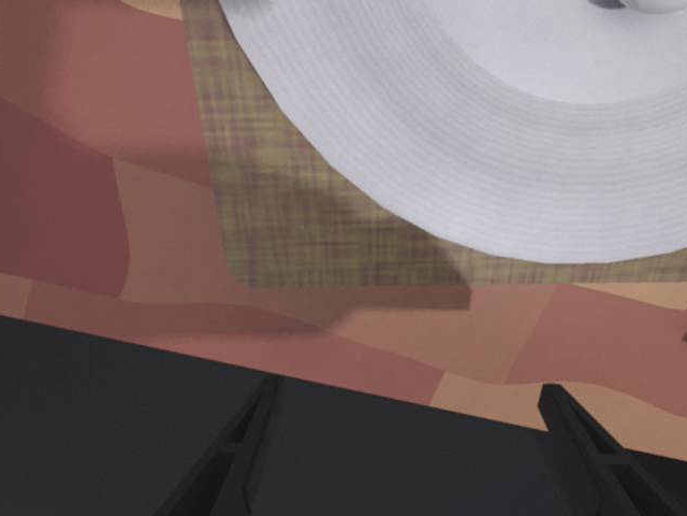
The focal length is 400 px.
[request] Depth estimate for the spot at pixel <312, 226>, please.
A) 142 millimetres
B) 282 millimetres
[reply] A) 142 millimetres
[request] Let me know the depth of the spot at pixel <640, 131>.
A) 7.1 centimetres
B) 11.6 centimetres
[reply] B) 11.6 centimetres
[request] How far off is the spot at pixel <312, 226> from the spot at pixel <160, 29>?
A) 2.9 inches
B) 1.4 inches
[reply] A) 2.9 inches
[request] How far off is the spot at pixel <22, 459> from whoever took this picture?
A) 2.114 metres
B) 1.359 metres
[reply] B) 1.359 metres
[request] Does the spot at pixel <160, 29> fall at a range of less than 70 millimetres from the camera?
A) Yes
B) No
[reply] B) No
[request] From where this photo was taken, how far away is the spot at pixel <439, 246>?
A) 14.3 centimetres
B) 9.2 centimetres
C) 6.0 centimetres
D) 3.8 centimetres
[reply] A) 14.3 centimetres
